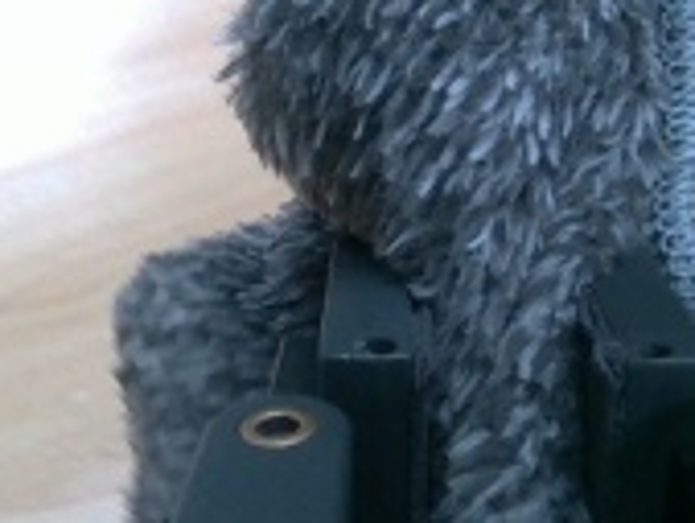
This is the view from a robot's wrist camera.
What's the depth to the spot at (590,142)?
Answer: Depth: 0.098 m.
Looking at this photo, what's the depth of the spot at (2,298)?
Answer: Estimated at 0.258 m.
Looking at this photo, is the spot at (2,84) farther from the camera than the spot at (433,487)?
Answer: yes
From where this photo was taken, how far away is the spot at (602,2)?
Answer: About 0.100 m.
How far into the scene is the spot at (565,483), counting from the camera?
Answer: The spot at (565,483) sits about 0.088 m away.
